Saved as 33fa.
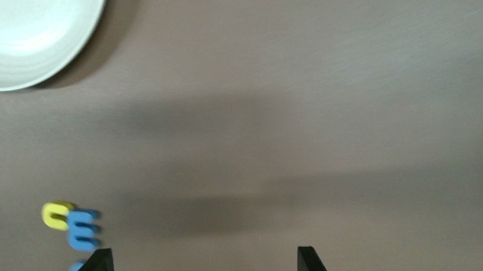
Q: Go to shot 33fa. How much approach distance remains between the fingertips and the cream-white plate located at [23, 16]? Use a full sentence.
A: The approach depth from the fingertips to the cream-white plate located at [23, 16] is about 112 mm.
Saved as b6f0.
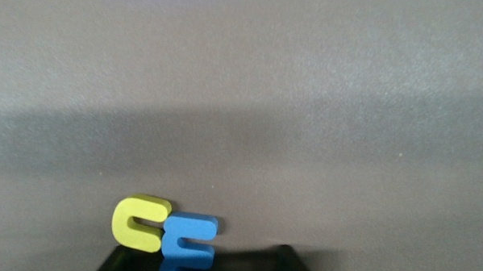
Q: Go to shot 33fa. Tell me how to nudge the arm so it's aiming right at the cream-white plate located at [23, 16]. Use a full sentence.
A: Getting the TCP in line with the cream-white plate located at [23, 16] takes 157 mm to the left and 149 mm up.
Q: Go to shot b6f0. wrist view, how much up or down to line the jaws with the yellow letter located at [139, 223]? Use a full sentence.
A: In the gripper frame, the vertical correction needed to align with the yellow letter located at [139, 223] is 21 mm up.
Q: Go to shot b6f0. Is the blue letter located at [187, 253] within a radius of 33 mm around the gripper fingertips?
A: yep
